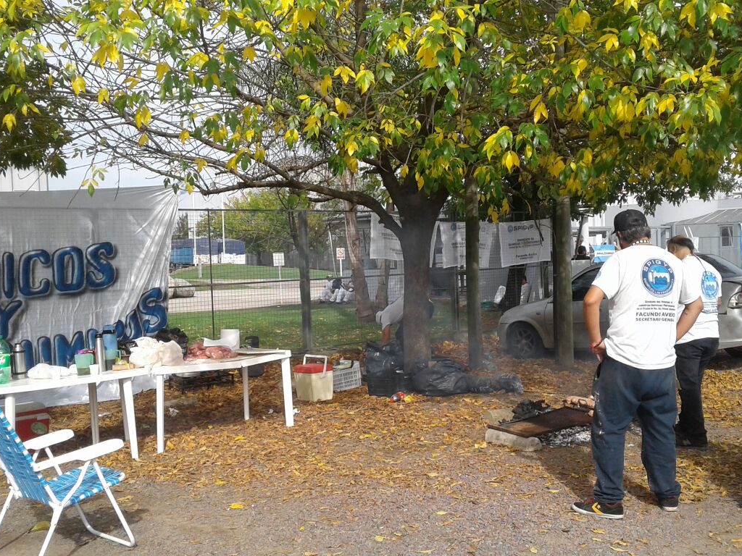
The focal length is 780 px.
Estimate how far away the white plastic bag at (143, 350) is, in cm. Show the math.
Opposite edges: (129, 359), (159, 359)
Real size ≈ 26.9 cm
Size in the image = 159 - 129 = 30 px
Depth = focal length × real size / size in the image = 780 × 26.9 / 30 = 699.4 cm
